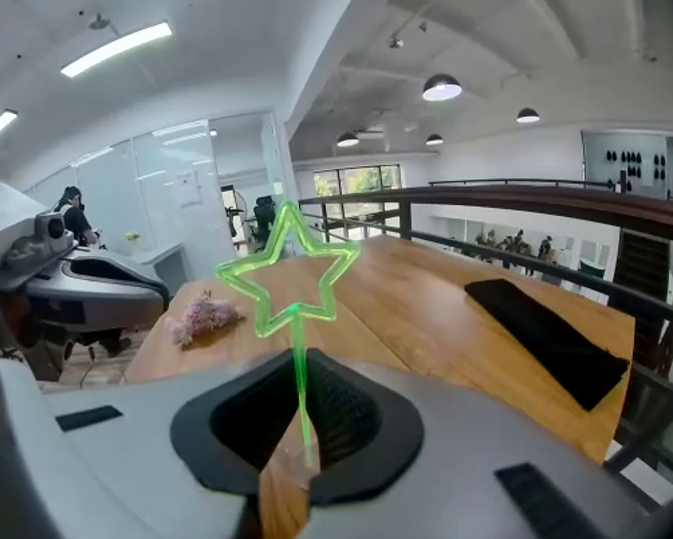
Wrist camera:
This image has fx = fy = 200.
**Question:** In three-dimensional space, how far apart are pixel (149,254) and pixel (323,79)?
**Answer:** 2.65 m.

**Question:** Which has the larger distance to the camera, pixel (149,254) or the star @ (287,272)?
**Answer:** Pixel (149,254).

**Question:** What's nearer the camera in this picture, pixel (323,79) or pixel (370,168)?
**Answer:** Pixel (323,79).

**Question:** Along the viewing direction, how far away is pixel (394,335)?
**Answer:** 0.37 m.

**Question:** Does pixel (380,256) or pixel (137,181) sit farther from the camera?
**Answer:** Pixel (137,181).

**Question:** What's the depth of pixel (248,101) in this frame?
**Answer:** 2.04 m.

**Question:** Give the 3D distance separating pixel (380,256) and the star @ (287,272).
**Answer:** 0.35 m.

